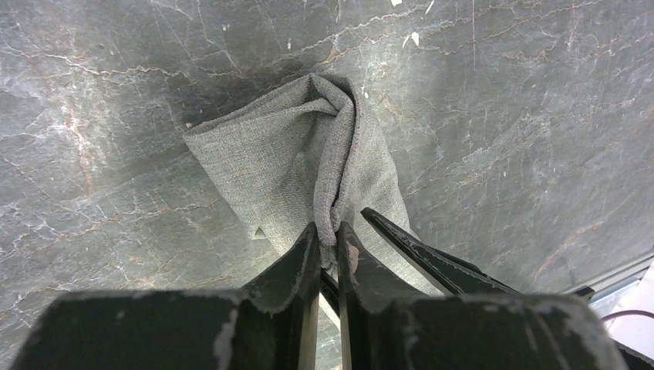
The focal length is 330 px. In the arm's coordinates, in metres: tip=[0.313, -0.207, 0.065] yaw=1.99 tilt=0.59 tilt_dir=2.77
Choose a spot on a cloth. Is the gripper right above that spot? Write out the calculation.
Cloth: pixel (294, 156)
Going straight down, the gripper lands at: (303, 198)
Gap right in the picture ≈ -0.004 m
Gap up in the picture ≈ 0.026 m
Picture right, in the arm's axes = (cos(yaw), sin(yaw)) = (cos(1.99), sin(1.99)) = (-0.407, 0.913)
Picture up, in the arm's axes = (-sin(yaw), cos(yaw)) = (-0.913, -0.407)
Move = gap right × picture right + gap up × picture up = -0.004 × (-0.407, 0.913) + 0.026 × (-0.913, -0.407) = (-0.022, -0.014) m
New position = tip + move = (0.313, -0.207) + (-0.022, -0.014) = (0.291, -0.221) m
Distance to move = √((-0.022)² + (-0.014)²) = 0.026 m
Lined up (within 0.02 m)? 0.026 ≥ 0.02, so no
